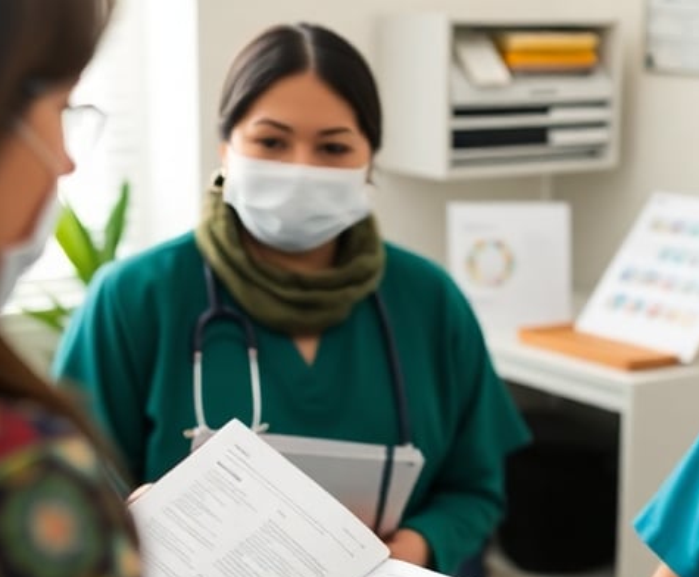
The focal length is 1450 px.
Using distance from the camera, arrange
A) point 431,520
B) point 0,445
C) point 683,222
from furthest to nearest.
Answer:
point 683,222, point 431,520, point 0,445

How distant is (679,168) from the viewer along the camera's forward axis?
10.7 ft

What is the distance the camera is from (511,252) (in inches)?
122

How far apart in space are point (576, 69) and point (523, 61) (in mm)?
154

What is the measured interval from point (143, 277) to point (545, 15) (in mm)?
1884

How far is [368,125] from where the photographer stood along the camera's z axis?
1995 millimetres

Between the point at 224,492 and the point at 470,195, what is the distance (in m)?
2.08

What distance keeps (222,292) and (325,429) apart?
23cm

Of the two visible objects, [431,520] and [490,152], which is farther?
[490,152]

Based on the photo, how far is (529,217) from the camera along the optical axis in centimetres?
313

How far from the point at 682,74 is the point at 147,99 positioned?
3.94 ft

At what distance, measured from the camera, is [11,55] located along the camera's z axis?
0.77m

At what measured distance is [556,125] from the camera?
325 centimetres

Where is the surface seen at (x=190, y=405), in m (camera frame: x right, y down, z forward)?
(-0.21, 0.15, 1.90)

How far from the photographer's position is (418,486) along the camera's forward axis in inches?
79.0

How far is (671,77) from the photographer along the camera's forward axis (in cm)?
325

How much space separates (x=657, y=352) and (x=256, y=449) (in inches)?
56.9

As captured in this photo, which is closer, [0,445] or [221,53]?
[0,445]

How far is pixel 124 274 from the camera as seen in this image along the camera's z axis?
6.31ft

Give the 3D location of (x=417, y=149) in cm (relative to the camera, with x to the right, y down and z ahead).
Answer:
(15, -31, 322)

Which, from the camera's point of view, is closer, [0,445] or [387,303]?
[0,445]

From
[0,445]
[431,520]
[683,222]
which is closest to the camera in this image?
[0,445]

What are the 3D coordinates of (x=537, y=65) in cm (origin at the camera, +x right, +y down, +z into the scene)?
(42, -49, 321)
